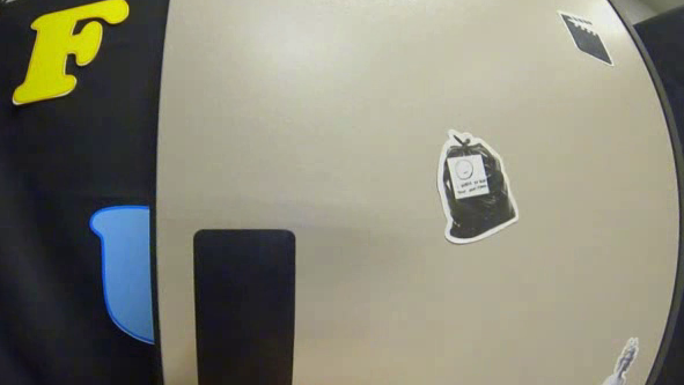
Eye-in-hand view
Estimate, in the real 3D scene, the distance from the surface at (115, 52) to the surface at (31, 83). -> Between the surface at (115, 52) and the surface at (31, 83), the distance is 22.2 cm.
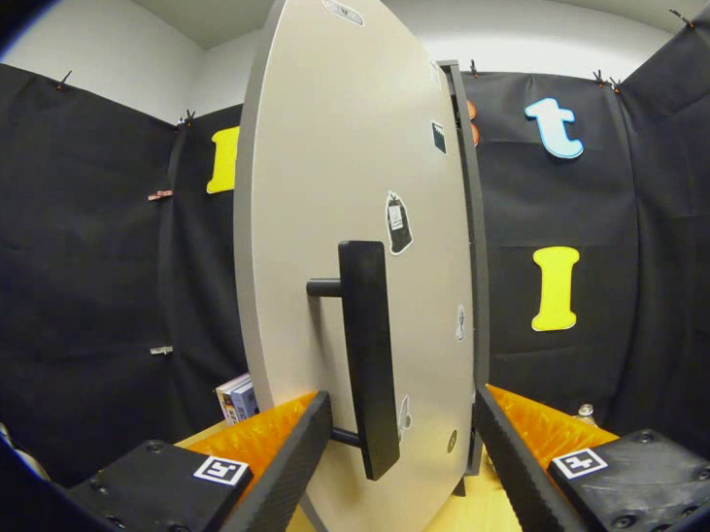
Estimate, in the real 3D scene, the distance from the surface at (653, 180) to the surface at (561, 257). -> Between the surface at (653, 180) and the surface at (561, 257), the distance is 44.9 cm.
